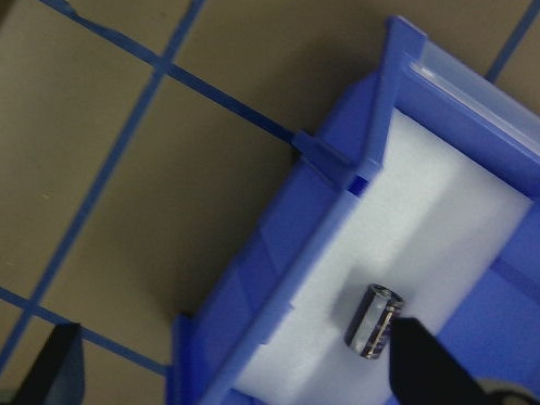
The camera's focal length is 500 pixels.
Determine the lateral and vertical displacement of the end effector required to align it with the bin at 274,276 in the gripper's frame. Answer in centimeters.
Right: 3.6 cm / down: 3.7 cm.
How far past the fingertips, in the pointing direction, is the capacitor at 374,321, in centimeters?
About 23.7 cm.
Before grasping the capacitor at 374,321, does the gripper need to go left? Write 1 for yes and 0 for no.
0
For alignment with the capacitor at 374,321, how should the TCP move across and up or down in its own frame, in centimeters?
Right: 13.2 cm / down: 10.8 cm.
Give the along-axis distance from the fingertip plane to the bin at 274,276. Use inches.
About 5.8 in.
